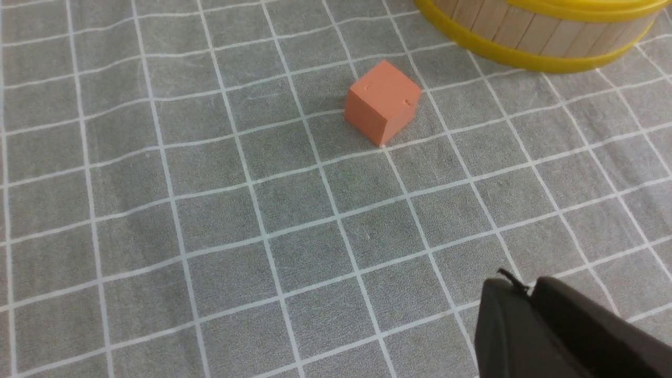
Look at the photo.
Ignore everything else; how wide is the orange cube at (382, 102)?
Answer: 49 mm
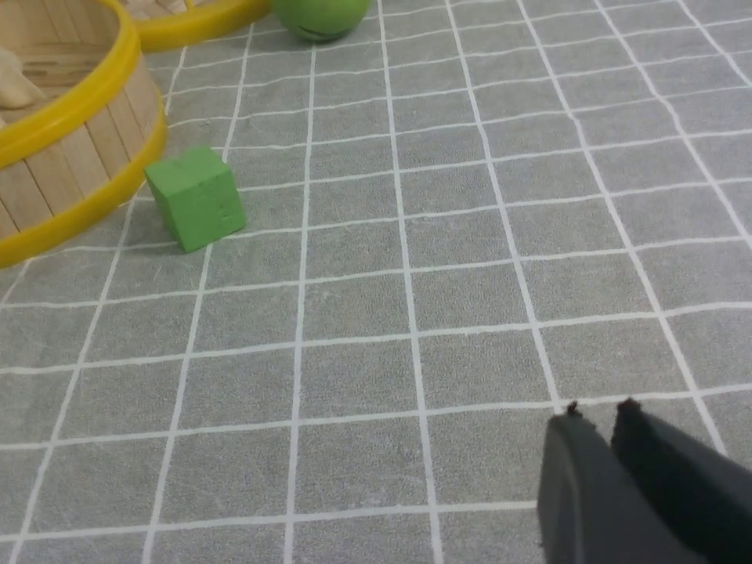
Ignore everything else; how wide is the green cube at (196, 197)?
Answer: 39 mm
